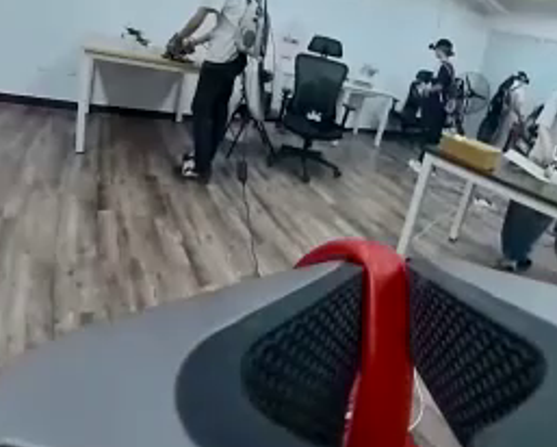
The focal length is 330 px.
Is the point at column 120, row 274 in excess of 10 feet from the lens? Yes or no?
No
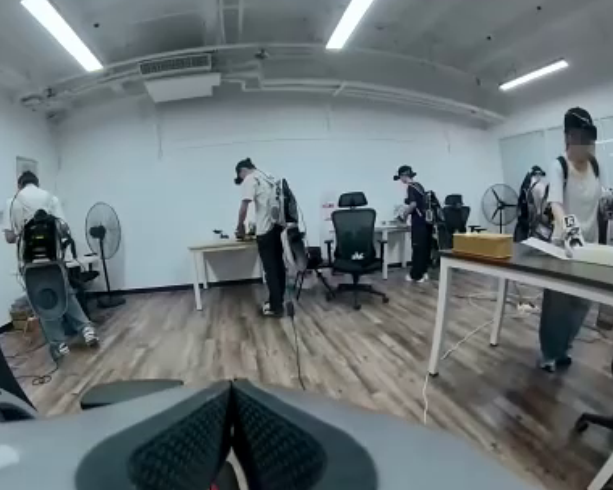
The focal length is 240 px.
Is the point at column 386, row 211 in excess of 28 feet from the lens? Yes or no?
No
